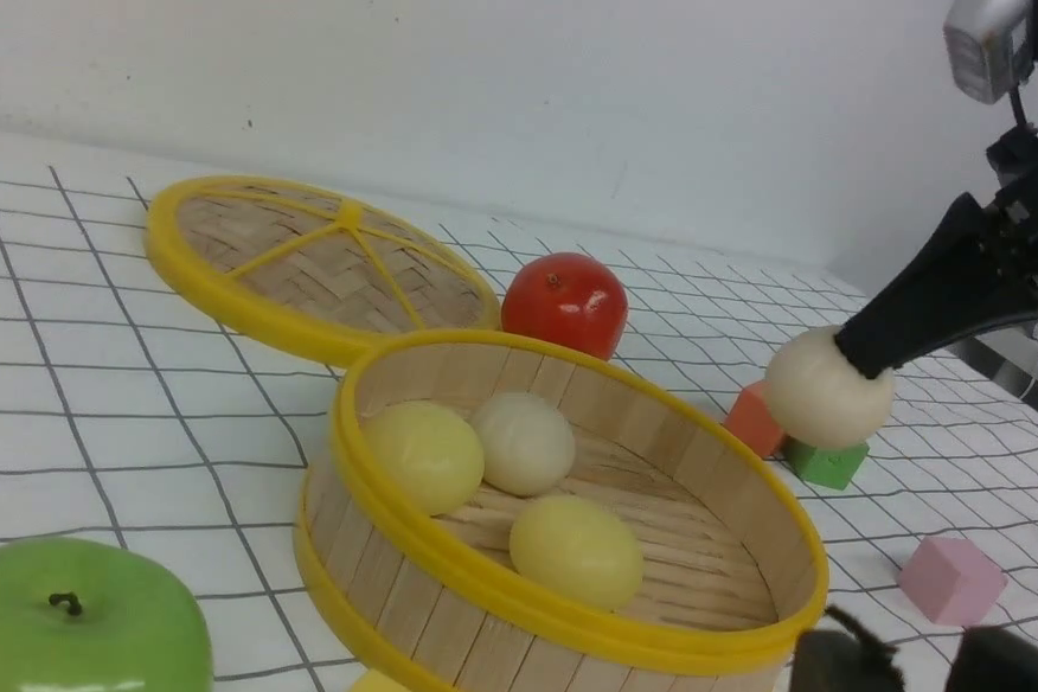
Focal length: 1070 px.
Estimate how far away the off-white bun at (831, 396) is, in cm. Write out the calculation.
True size ~ 5.8 cm
Opposite edges: (778, 352), (874, 431)
Size in the image = sqrt((874 - 778)**2 + (431 - 352)**2) = 124 px
Distance = focal length * true size / size in the image = 1070 * 5.8 / 124 = 50.0 cm
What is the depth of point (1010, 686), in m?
0.101
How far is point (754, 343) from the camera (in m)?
0.875
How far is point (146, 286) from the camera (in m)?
0.568
